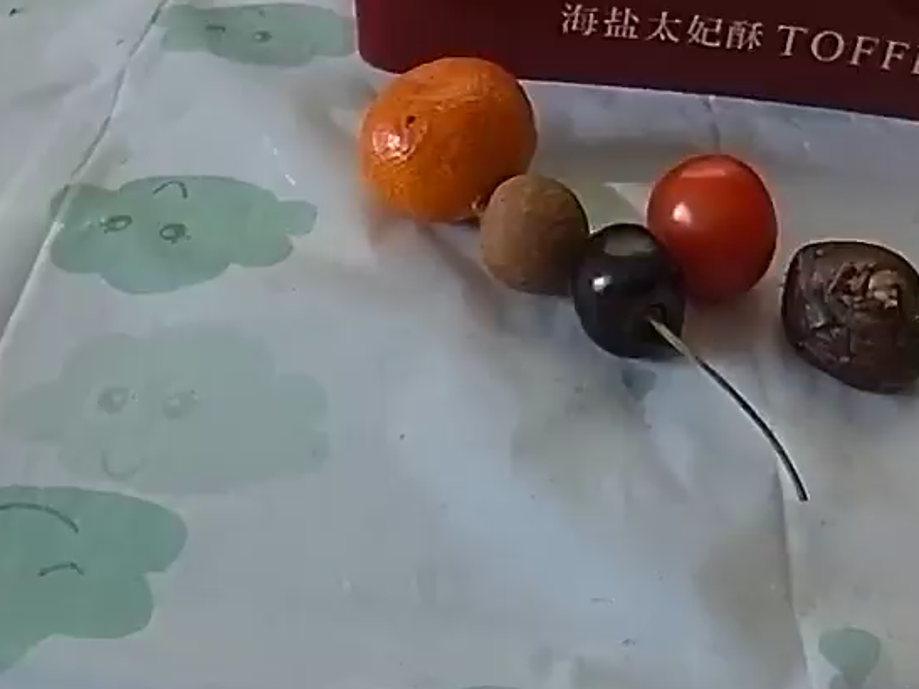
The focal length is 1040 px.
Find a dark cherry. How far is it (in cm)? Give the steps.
Position in the image: (627, 291)
Endpoints: (595, 345), (659, 243)
Size in pixels = √((659 − 595)² + (345 − 243)²) = 120 px
Real size ≈ 2.5 cm
Distance = focal length × real size ÷ size in pixels = 1040 × 2.5 ÷ 120 = 21.7 cm
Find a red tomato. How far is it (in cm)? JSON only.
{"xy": [711, 224], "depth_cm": 20.9}
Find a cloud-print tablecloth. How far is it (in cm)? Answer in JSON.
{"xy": [136, 446], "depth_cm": 20.4}
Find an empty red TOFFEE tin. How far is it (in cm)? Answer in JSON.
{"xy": [741, 42], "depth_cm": 26.2}
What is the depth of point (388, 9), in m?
0.271
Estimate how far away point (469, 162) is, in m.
0.222
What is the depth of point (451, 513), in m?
0.191
